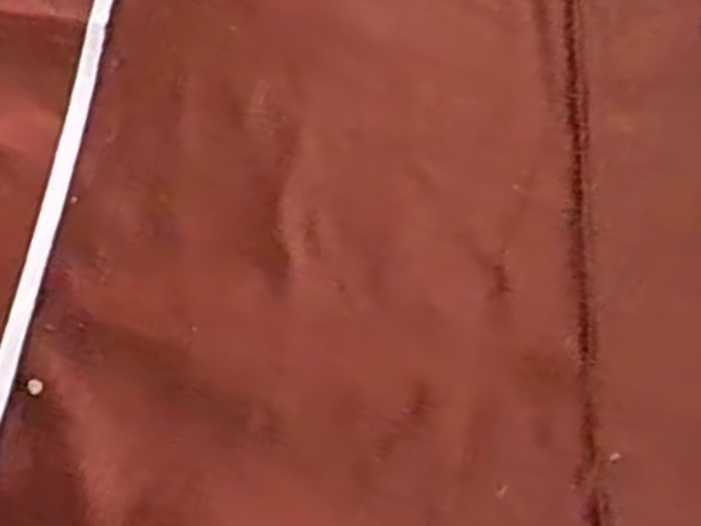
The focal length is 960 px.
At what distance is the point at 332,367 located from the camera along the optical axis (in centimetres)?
41.2

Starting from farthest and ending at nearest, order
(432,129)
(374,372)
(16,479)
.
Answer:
(432,129) → (374,372) → (16,479)

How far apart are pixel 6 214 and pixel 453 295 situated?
0.20 meters

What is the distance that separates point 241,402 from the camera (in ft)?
1.31

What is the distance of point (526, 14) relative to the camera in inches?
19.60

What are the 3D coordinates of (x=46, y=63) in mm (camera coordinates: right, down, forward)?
(-145, -95, 444)

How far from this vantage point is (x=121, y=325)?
402 millimetres

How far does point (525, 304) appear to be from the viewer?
1.427 feet

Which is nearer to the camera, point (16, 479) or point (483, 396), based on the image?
point (16, 479)

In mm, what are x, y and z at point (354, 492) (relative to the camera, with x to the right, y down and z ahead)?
(0, 92, 388)

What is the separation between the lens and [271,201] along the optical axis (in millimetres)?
440

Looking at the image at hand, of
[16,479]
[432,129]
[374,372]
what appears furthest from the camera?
[432,129]

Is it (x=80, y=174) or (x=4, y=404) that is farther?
(x=80, y=174)

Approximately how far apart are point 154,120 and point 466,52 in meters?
0.16

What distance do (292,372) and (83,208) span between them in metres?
0.12

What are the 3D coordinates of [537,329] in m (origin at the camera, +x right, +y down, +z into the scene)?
(0.078, 0.029, 0.430)

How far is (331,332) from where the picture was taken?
1.375 ft

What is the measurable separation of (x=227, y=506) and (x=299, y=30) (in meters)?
0.23

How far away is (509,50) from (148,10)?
176 mm

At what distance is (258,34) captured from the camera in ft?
1.55

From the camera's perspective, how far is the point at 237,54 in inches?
18.34

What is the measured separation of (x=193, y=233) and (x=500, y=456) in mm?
162

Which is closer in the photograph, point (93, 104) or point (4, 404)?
point (4, 404)
